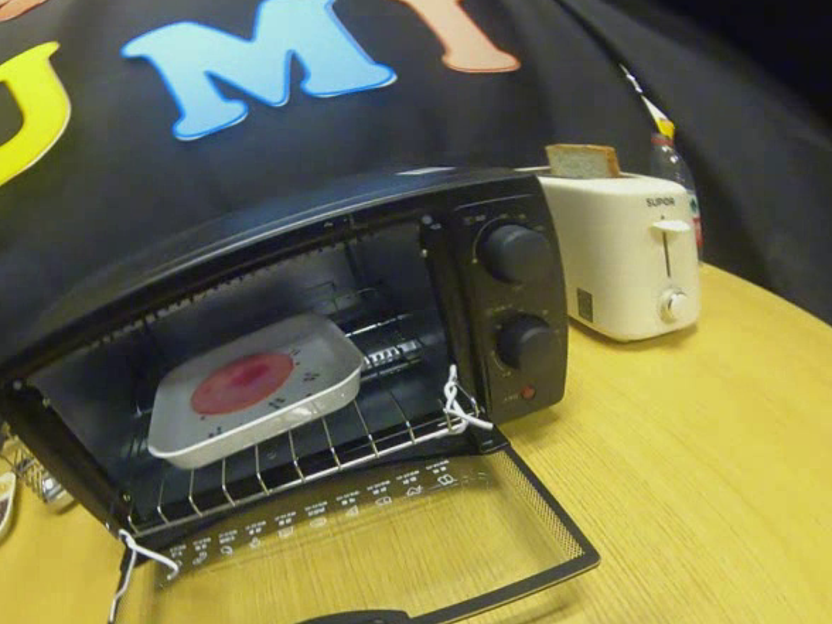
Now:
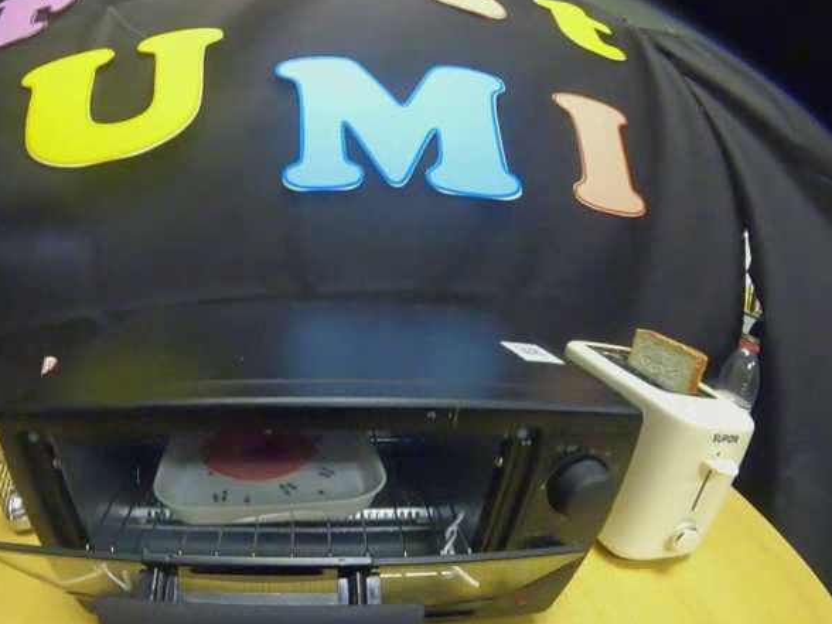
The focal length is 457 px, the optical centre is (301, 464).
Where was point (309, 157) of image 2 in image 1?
[190, 110]
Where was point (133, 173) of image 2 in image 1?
[39, 180]
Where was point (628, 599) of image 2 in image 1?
[650, 378]
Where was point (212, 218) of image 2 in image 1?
[127, 189]
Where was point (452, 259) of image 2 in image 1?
[364, 150]
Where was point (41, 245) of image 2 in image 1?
out of view
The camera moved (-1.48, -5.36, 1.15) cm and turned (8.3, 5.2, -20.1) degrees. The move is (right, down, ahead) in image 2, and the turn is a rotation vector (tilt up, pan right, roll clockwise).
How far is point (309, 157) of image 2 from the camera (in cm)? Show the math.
Same point in image 1: (190, 110)
Lens distortion: too large to triangulate
Depth ≈ 50.4 cm
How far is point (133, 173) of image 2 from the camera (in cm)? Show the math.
Same point in image 1: (39, 180)
Lens distortion: too large to triangulate
Depth ≈ 49.6 cm
